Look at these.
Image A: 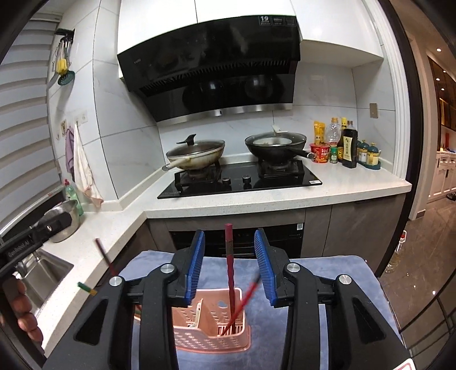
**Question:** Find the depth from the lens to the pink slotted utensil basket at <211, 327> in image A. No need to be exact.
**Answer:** ~24 centimetres

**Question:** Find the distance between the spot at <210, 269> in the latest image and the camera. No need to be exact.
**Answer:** ~44 centimetres

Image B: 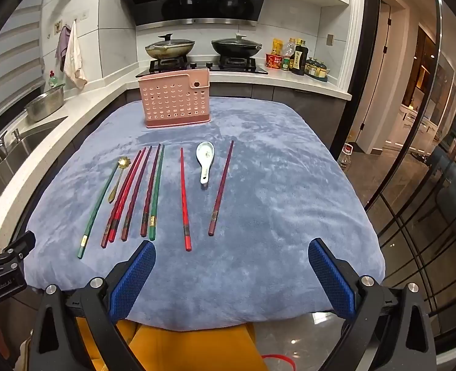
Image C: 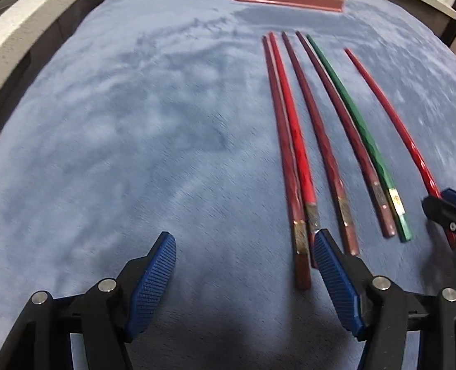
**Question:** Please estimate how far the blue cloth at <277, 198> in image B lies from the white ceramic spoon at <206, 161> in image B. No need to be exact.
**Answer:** ~16 centimetres

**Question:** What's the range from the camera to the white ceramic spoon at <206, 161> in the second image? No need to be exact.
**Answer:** ~37 centimetres

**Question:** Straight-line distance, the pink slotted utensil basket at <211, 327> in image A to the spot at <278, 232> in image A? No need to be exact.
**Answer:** ~53 centimetres

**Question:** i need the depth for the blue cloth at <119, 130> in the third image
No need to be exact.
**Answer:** ~17 centimetres

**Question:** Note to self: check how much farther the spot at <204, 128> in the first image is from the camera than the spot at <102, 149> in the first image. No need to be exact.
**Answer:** ~50 centimetres

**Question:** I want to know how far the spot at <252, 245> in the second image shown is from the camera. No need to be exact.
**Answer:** ~25 centimetres

